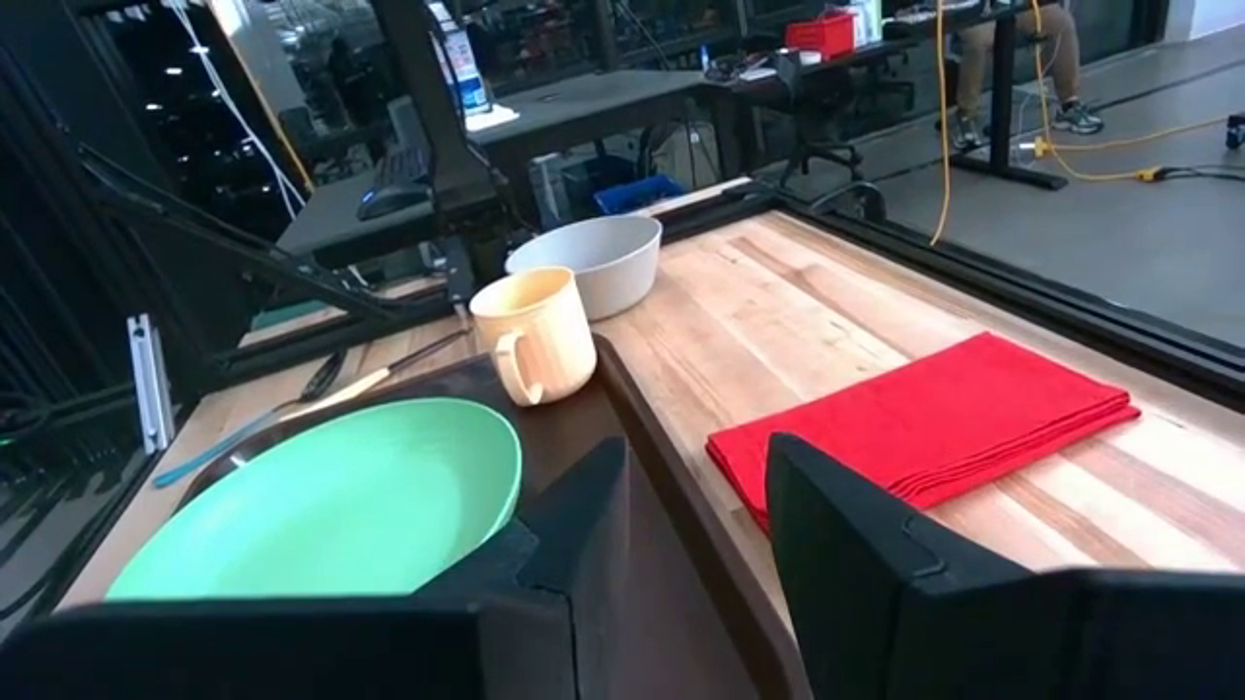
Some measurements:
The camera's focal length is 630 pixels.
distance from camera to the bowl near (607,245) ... 28.4 inches.
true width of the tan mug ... 3.2 inches.
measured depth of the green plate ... 17.7 inches.
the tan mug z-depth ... 19.4 inches.
